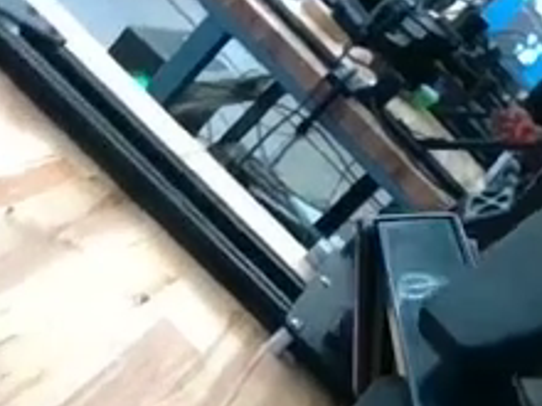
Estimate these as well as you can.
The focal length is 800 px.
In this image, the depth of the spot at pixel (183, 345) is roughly 19 inches.
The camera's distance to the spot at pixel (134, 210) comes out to 22 inches.
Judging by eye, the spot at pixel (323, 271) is 25 inches from the camera.
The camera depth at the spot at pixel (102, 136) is 22 inches.
